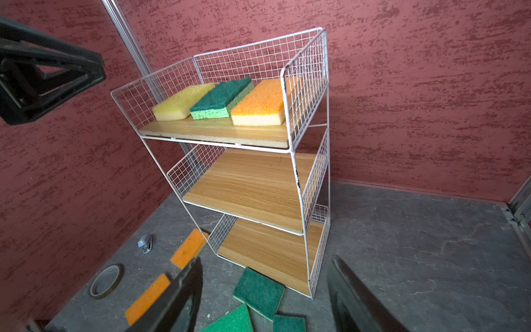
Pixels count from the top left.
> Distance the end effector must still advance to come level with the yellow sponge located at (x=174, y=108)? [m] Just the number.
0.264
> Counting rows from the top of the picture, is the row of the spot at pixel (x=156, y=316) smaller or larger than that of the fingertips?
larger
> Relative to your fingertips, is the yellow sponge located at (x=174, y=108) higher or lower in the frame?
higher
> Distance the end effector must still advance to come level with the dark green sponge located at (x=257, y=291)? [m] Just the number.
0.216
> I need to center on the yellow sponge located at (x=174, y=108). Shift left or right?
left
